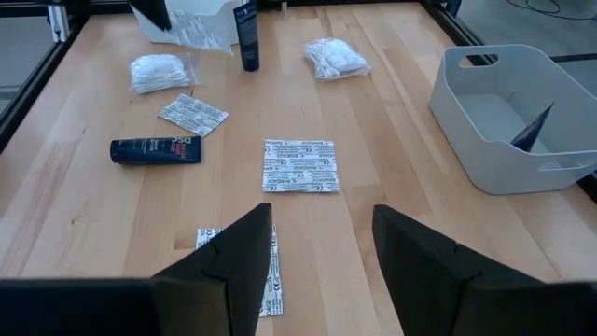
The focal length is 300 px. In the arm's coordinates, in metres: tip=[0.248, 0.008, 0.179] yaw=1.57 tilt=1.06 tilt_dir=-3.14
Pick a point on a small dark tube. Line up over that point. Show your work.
Small dark tube: at (154, 150)
Going straight down, the gripper lands: below the image
Offset right in the image ≈ -0.185 m
Offset up in the image ≈ 0.194 m
Image right, in the arm's axes = (cos(yaw), sin(yaw)) = (cos(1.57), sin(1.57)) = (0.001, 1.000)
Image up, in the arm's axes = (-sin(yaw), cos(yaw)) = (-1.000, 0.001)
Move = offset right × image right + offset up × image up = -0.185 × (0.001, 1.000) + 0.194 × (-1.000, 0.001) = (-0.194, -0.185) m
Goal = tip + move = (0.248, 0.008) + (-0.194, -0.185) = (0.054, -0.177) m
Distance to move = √((-0.194)² + (-0.185)²) = 0.268 m
Lined up before the move (within 0.02 m)? 0.268 ≥ 0.02, so no
